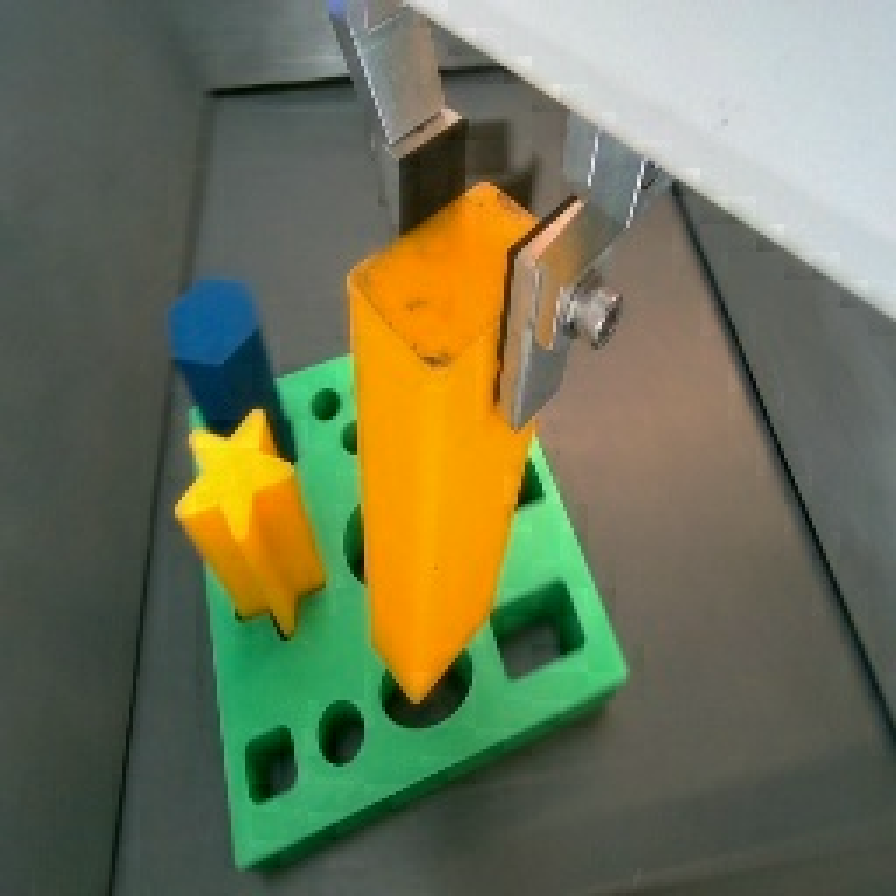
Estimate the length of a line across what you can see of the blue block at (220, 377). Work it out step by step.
Real size ≈ 4.2 cm
Edge pixels: (192, 386), (269, 363)
Apparent size = sqrt((269 - 192)^2 + (386 - 363)^2) = 80 px
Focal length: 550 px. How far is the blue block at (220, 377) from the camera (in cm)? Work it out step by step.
Distance from the camera = focal length * real size / apparent size = 550 * 4.2 / 80 = 28.9 cm
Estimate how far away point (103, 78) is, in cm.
50.1
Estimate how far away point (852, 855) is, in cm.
32.6
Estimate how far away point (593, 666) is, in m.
0.323
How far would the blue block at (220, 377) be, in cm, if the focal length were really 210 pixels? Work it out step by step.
Distance from the camera = focal length * real size / apparent size = 210 * 4.2 / 80 = 11.0 cm
